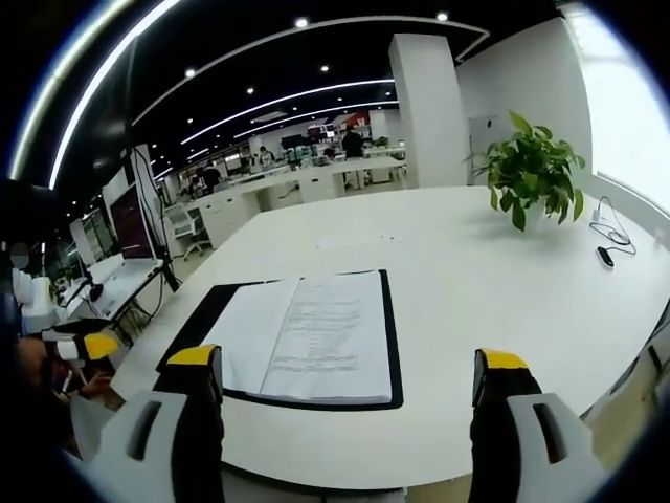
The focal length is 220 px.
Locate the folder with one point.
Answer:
[305,335]

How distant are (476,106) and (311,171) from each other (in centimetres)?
289.4

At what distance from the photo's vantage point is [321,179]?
7.812 feet

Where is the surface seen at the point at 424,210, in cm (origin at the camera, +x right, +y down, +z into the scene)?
(31.8, -18.5, 82.1)

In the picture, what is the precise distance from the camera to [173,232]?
2.607 meters

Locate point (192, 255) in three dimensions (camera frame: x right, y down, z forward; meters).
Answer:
(-2.340, -0.029, 2.835)

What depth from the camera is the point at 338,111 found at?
18.417 feet

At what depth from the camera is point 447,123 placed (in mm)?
2220

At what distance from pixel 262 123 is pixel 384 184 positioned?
4012mm

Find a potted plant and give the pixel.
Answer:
(534, 169)

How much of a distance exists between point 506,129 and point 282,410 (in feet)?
10.932

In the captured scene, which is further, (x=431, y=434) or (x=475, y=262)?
(x=475, y=262)

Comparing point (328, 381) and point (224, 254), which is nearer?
point (328, 381)

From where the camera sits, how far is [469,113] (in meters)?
2.747

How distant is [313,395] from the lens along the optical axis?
250 millimetres

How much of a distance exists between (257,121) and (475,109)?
5486 mm

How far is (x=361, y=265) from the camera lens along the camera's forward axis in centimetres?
53.9

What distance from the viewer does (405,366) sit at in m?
0.281

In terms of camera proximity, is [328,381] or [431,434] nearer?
[431,434]
